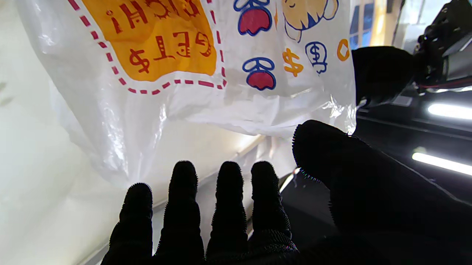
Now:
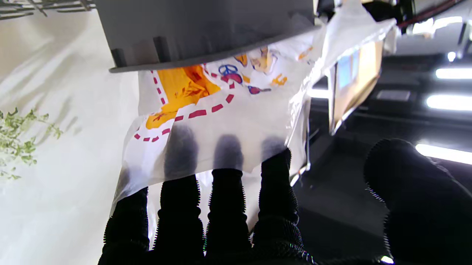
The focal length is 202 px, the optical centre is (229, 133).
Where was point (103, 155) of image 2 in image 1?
[40, 139]
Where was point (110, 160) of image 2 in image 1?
[51, 146]
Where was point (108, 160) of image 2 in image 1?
[48, 146]
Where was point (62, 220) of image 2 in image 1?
out of view
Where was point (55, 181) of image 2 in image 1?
out of view
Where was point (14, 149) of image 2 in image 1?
out of view
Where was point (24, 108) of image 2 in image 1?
out of view
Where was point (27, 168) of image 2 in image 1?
out of view
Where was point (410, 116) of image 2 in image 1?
[409, 123]
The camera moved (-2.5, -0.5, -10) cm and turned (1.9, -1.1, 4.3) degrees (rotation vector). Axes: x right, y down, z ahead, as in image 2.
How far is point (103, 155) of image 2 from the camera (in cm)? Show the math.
In image 1: (40, 139)
Lens distortion: small
Without the rotation = (40, 139) rotated by (-1.9, 1.1, -4.3) degrees = (48, 159)
Disparity in x = 48 − 103 = -55 px
Pixels from centre = 48 − 229 = -181 px
Depth = (focal length × move right − pixels from centre × move ahead) ÷ disparity = (202 × (-2.5) − (-181) × (-10)) ÷ (-55) = (-505 − 1810) ÷ (-55) = -2315 ÷ (-55) = 42.1 cm
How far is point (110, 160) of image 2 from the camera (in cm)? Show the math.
In image 1: (51, 146)
Lens distortion: small
Without the rotation = (51, 146) rotated by (-1.9, 1.1, -4.3) degrees = (59, 165)
Disparity in x = 59 − 110 = -51 px
Pixels from centre = 59 − 229 = -170 px
Depth = (focal length × move right − pixels from centre × move ahead) ÷ disparity = (202 × (-2.5) − (-170) × (-10)) ÷ (-51) = (-505 − 1700) ÷ (-51) = -2205 ÷ (-51) = 43.2 cm
